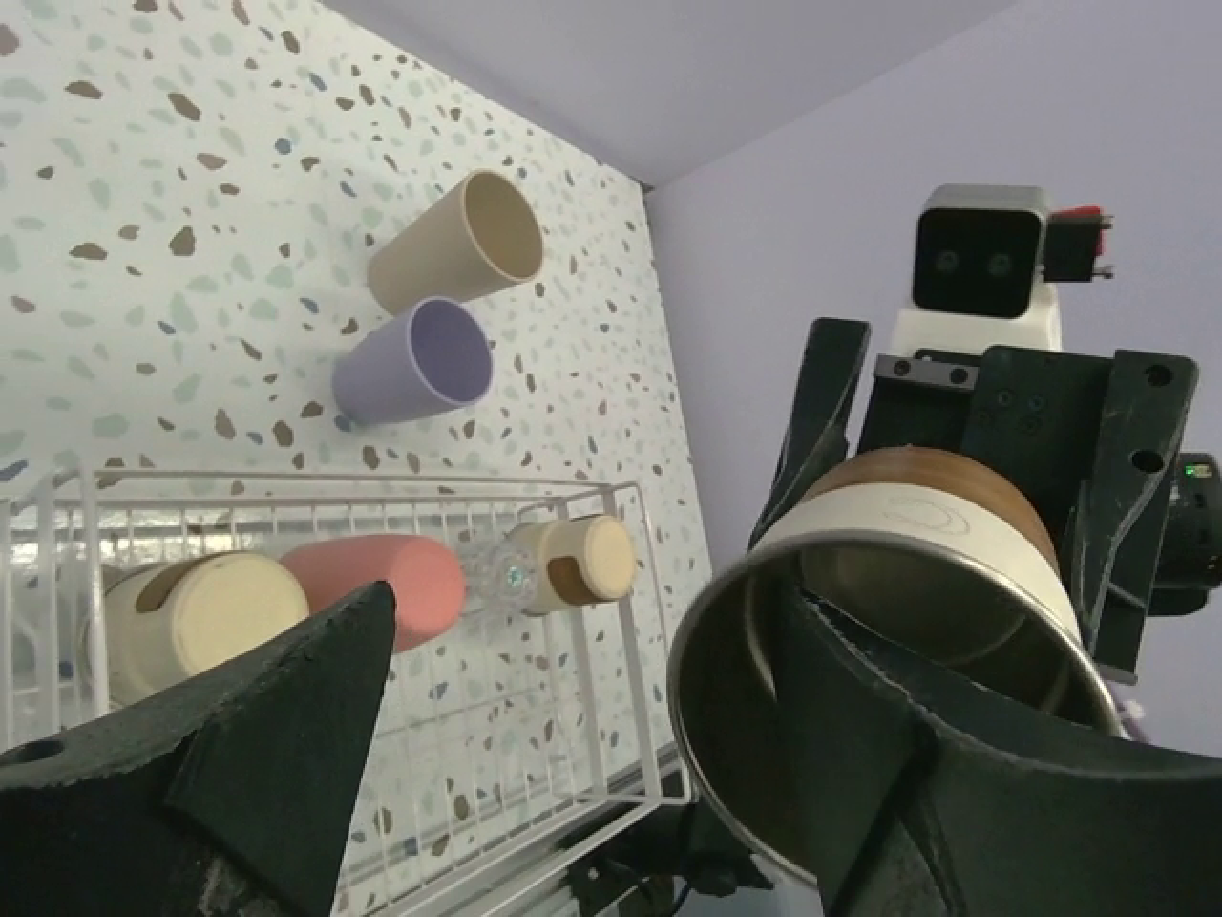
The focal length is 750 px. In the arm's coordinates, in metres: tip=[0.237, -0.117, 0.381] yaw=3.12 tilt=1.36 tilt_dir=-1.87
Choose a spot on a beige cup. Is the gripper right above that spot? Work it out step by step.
Beige cup: pixel (472, 247)
Going straight down, the gripper lands at: (92, 673)
Offset right in the image ≈ 0.163 m
Offset up in the image ≈ 0.306 m
Image right, in the arm's axes = (cos(yaw), sin(yaw)) = (cos(3.12), sin(3.12)) = (-1.000, 0.022)
Image up, in the arm's axes = (-sin(yaw), cos(yaw)) = (-0.022, -1.000)
Move = offset right × image right + offset up × image up = 0.163 × (-1.000, 0.022) + 0.306 × (-0.022, -1.000) = (-0.170, -0.302) m
Target = tip + move = (0.237, -0.117) + (-0.170, -0.302) = (0.067, -0.419) m
Distance to move = √((-0.170)² + (-0.302)²) = 0.347 m
Lined up (within 0.02 m)? 0.347 ≥ 0.02, so no
